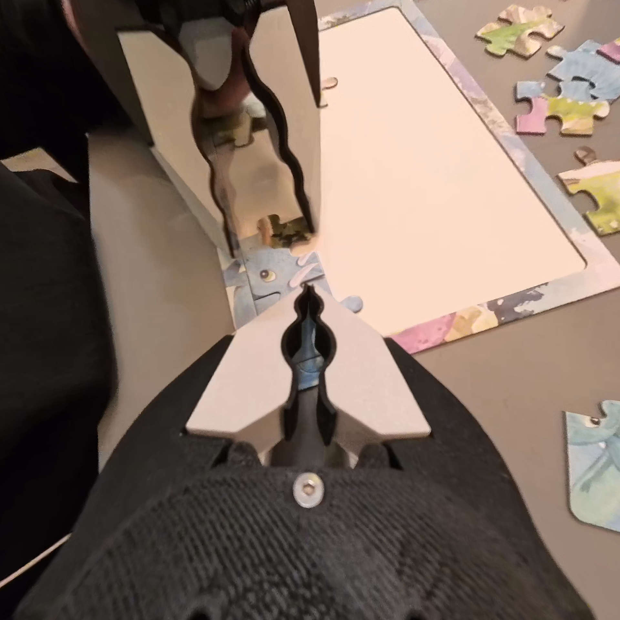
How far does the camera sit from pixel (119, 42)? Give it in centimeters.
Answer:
10.8 centimeters from the camera.
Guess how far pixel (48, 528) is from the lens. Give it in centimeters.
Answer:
Roughly 13.7 centimeters from the viewpoint.
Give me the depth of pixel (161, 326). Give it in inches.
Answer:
I'd estimate 6.5 inches.
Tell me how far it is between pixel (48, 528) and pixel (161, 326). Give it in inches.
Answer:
They're about 4.6 inches apart.
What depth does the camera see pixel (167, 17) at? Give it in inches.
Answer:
It's about 4.4 inches away.
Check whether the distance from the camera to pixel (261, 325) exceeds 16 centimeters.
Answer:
No
